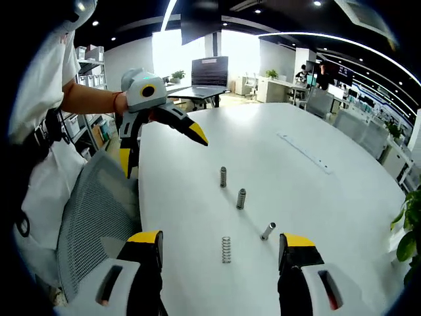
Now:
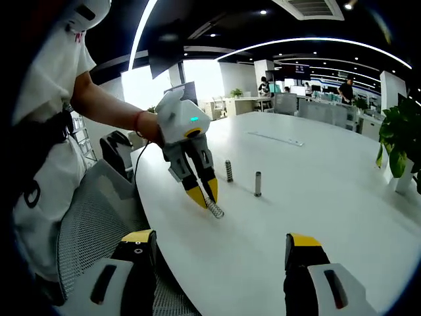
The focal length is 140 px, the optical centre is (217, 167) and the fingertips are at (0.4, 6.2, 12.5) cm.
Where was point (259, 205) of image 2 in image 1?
[260, 252]
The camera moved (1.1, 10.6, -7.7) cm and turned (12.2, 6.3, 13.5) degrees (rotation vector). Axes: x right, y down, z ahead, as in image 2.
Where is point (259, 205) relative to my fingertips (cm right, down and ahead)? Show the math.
Same point in image 1: (260, 252)
Lens distortion: too large to triangulate
Estimated depth ≈ 27.4 cm
Right of the camera ≈ 8.8 cm
Down from the camera ≈ 7.9 cm
From the fingertips = (right, down, depth) - fingertips = (8.8, 7.9, 27.4) - (0.4, 6.2, 12.5) = (8.4, 1.7, 14.9) cm
Between the fingers? no
